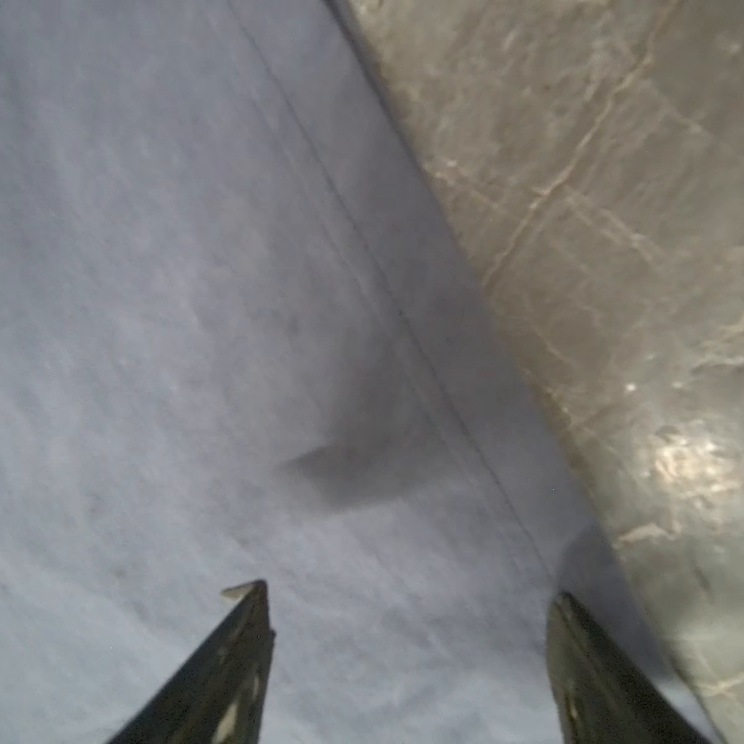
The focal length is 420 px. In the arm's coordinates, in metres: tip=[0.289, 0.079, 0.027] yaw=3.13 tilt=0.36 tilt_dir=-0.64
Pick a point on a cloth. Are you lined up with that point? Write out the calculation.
Cloth: at (182, 383)
Going straight down, the gripper lands at: (428, 554)
Error right in the image ≈ -0.068 m
Error up in the image ≈ 0.041 m
Image right, in the arm's axes = (cos(yaw), sin(yaw)) = (cos(3.13), sin(3.13)) = (-1.000, 0.012)
Image up, in the arm's axes = (-sin(yaw), cos(yaw)) = (-0.012, -1.000)
Move = error right × image right + error up × image up = -0.068 × (-1.000, 0.012) + 0.041 × (-0.012, -1.000) = (0.068, -0.042) m
New position = tip + move = (0.289, 0.079) + (0.068, -0.042) = (0.357, 0.037) m
Distance to move = √(0.068² + (-0.042)²) = 0.080 m
Lined up (within 0.02 m)? 0.080 ≥ 0.02, so no
